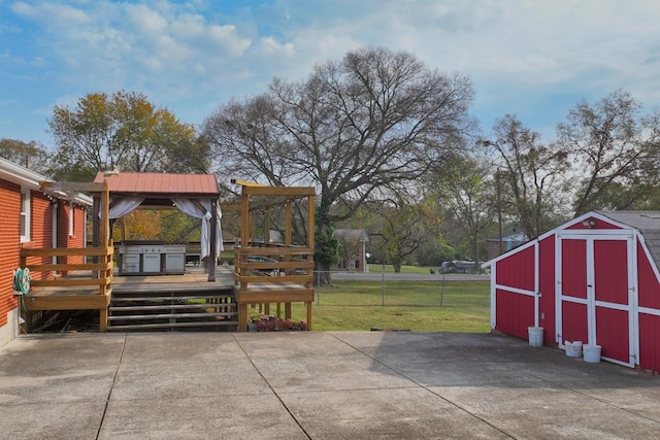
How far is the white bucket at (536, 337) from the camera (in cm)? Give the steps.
Edges: (535, 326), (535, 347)
True size ~ 34.2 cm
Size in pixels = 347 - 326 = 21 px
Focal length ~ 550 px
Depth = focal length * true size / size in pixels = 550 * 34.2 / 21 = 895.7 cm
